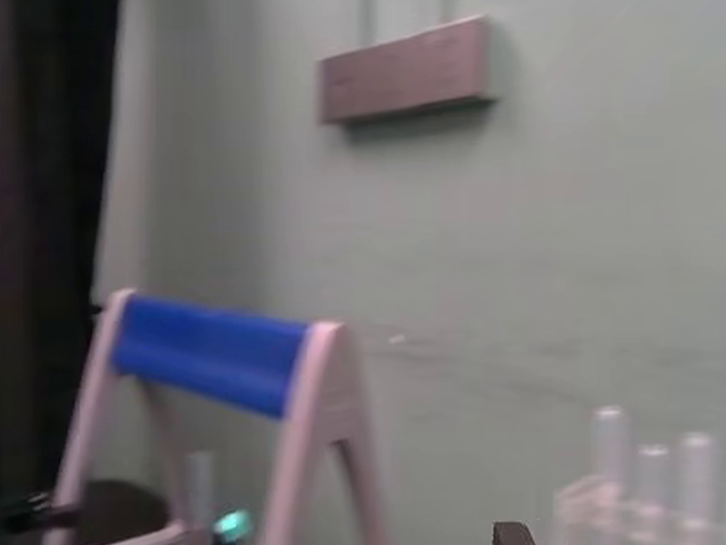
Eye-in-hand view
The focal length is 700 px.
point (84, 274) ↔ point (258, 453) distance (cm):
44.0
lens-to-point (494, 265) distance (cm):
82.6
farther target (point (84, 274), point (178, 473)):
point (84, 274)
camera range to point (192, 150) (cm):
124.5
